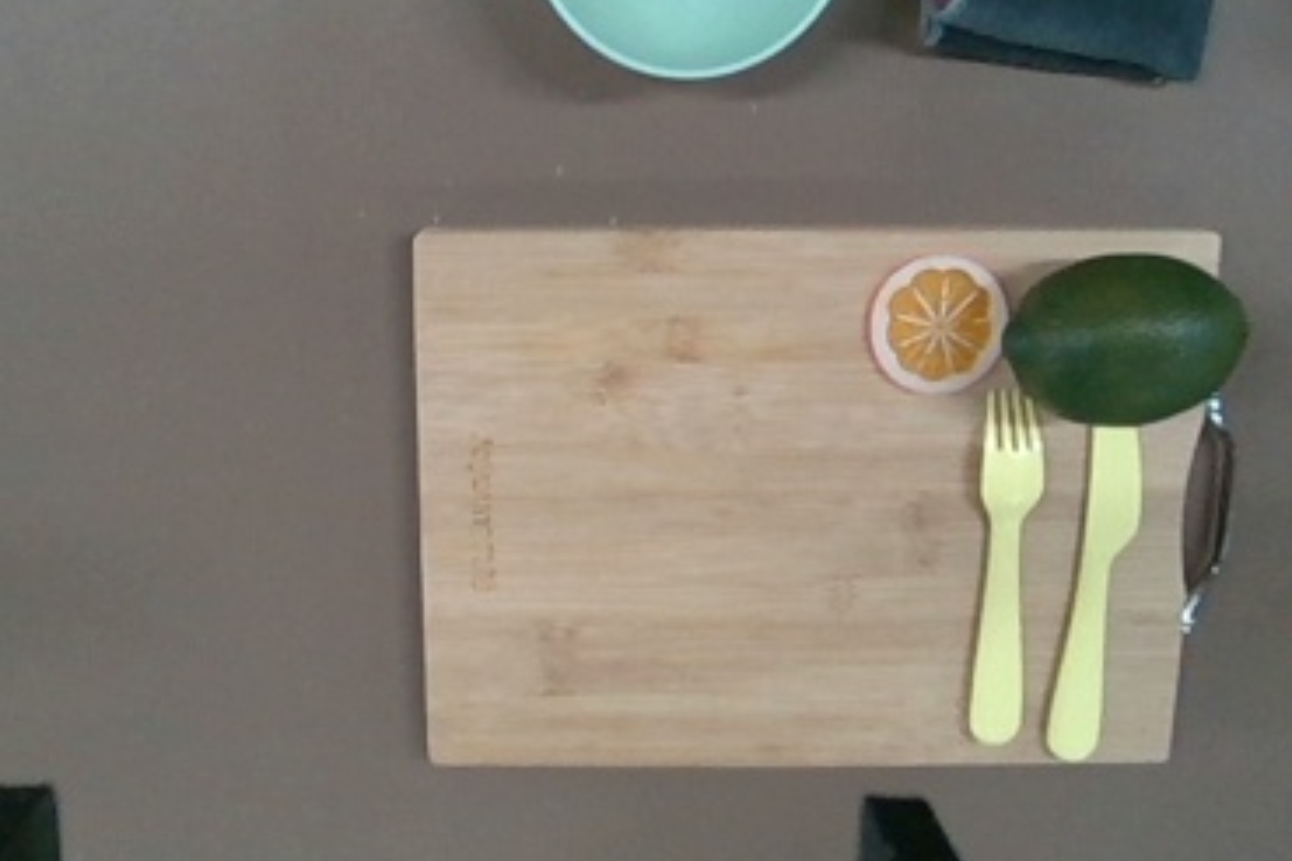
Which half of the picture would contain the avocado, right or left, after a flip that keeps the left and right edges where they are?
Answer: Right.
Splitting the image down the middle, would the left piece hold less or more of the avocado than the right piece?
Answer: Less.
